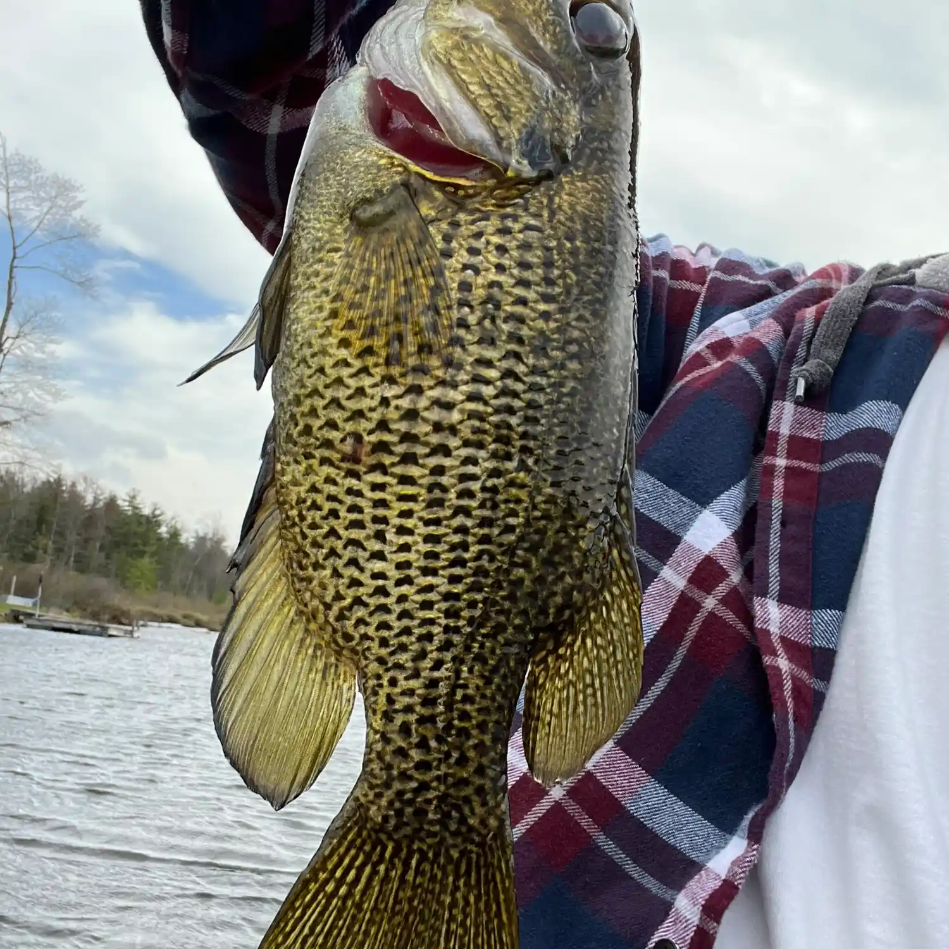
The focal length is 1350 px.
How far does the golden green fish body at pixel (457, 464) lie from the point of view of this shot, in cm? Round it.
Answer:
roughly 27 centimetres
